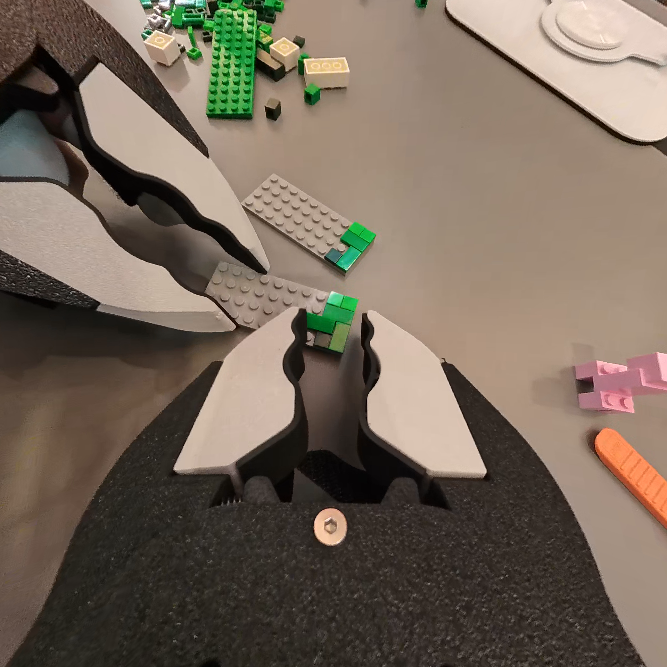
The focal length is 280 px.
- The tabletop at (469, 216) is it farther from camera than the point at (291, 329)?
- yes
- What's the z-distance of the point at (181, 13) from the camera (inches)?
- 8.9 inches
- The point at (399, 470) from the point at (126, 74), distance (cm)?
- 15.9 centimeters
